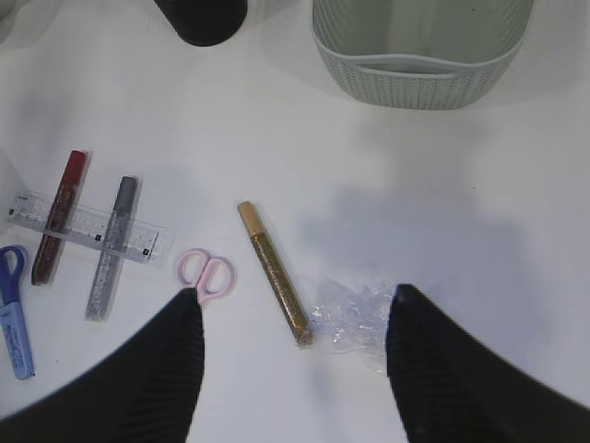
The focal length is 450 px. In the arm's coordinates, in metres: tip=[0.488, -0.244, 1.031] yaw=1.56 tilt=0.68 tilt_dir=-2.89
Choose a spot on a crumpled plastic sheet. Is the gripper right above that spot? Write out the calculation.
Crumpled plastic sheet: pixel (354, 318)
Where the gripper would land: (351, 302)
Offset right in the image ~ 0.001 m
Offset up in the image ~ -0.012 m
Image right, in the arm's axes = (cos(yaw), sin(yaw)) = (cos(1.56), sin(1.56)) = (0.011, 1.000)
Image up, in the arm's axes = (-sin(yaw), cos(yaw)) = (-1.000, 0.011)
Move = offset right * image right + offset up * image up = 0.001 * (0.011, 1.000) + (-0.012) * (-1.000, 0.011) = (0.012, 0.001) m
New position = tip + move = (0.488, -0.244) + (0.012, 0.001) = (0.500, -0.243) m
Distance to move = sqrt(0.012**2 + 0.001**2) = 0.012 m
Lined up (within 0.02 m)? 0.012 < 0.02, so yes
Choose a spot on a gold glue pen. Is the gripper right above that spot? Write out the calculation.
Gold glue pen: pixel (273, 273)
Where the gripper would land: (351, 302)
Offset right in the image ~ -0.061 m
Offset up in the image ~ 0.023 m
Image right, in the arm's axes = (cos(yaw), sin(yaw)) = (cos(1.56), sin(1.56)) = (0.011, 1.000)
Image up, in the arm's axes = (-sin(yaw), cos(yaw)) = (-1.000, 0.011)
Move = offset right * image right + offset up * image up = -0.061 * (0.011, 1.000) + 0.023 * (-1.000, 0.011) = (-0.024, -0.061) m
New position = tip + move = (0.488, -0.244) + (-0.024, -0.061) = (0.464, -0.305) m
Distance to move = sqrt((-0.024)**2 + (-0.061)**2) = 0.066 m
Lined up (within 0.02 m)? 0.066 >= 0.02, so no
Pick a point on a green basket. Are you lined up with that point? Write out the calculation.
Green basket: pixel (420, 41)
Where the gripper would land: (351, 302)
Offset right in the image ~ 0.069 m
Offset up in the image ~ 0.224 m
Image right, in the arm's axes = (cos(yaw), sin(yaw)) = (cos(1.56), sin(1.56)) = (0.011, 1.000)
Image up, in the arm's axes = (-sin(yaw), cos(yaw)) = (-1.000, 0.011)
Move = offset right * image right + offset up * image up = 0.069 * (0.011, 1.000) + 0.224 * (-1.000, 0.011) = (-0.223, 0.071) m
New position = tip + move = (0.488, -0.244) + (-0.223, 0.071) = (0.265, -0.173) m
Distance to move = sqrt((-0.223)**2 + 0.071**2) = 0.234 m
Lined up (within 0.02 m)? 0.234 >= 0.02, so no
